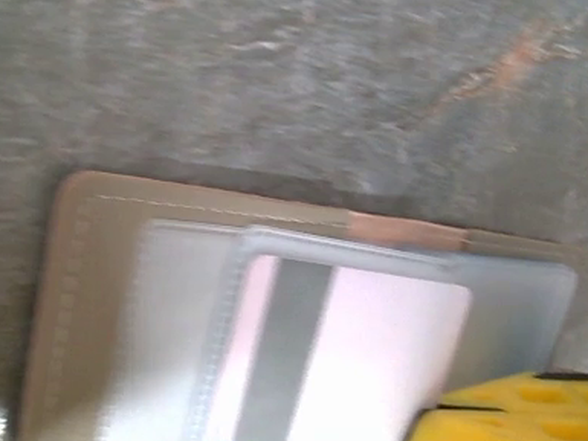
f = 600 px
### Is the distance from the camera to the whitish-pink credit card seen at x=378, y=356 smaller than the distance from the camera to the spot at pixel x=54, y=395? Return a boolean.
false

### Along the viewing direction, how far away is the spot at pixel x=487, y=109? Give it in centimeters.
roughly 15.0 centimeters

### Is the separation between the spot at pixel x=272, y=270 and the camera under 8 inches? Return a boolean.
true

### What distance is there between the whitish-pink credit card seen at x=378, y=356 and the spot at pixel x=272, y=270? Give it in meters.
roughly 0.038 meters

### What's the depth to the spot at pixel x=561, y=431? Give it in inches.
roughly 5.1 inches

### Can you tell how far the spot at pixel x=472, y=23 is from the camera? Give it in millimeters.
roughly 139 millimeters

